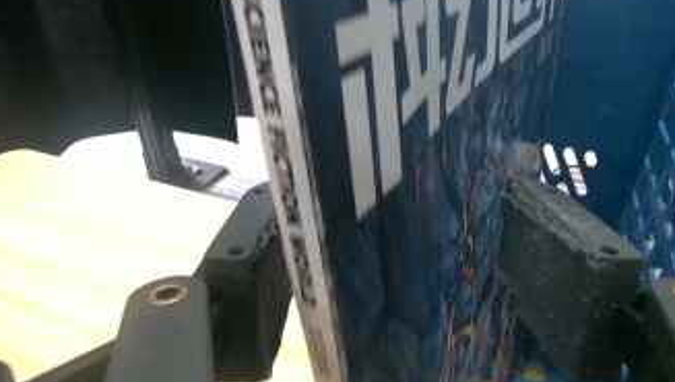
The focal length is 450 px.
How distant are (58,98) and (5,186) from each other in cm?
99.2

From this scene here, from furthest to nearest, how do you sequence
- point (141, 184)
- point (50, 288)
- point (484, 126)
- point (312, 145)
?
1. point (141, 184)
2. point (50, 288)
3. point (484, 126)
4. point (312, 145)

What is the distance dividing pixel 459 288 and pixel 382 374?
4.9 cm

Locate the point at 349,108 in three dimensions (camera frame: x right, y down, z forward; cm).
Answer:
(0.2, -1.1, 6.1)

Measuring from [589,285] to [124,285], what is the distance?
13.80 inches

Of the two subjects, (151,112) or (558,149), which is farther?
(151,112)

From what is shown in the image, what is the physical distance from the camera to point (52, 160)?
0.524m

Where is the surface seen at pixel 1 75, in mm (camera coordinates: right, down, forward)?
(-839, -289, 1156)

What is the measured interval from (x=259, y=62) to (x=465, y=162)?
59 millimetres

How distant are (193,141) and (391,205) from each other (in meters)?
1.712

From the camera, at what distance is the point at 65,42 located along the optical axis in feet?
4.209

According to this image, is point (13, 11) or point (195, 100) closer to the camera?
point (13, 11)

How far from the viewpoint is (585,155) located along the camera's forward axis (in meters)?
0.227

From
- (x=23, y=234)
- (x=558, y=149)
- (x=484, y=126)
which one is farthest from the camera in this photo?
(x=23, y=234)

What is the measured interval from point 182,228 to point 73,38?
3.828ft

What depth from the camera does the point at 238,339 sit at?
2.92 inches

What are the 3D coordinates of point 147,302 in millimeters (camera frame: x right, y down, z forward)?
(-27, 16, 65)

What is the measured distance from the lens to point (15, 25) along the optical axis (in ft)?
3.841

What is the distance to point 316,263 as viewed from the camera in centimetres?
6.1

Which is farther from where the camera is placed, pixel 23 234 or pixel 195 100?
pixel 195 100

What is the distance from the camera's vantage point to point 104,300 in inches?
13.38

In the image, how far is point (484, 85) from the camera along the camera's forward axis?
115 millimetres

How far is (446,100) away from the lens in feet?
0.309
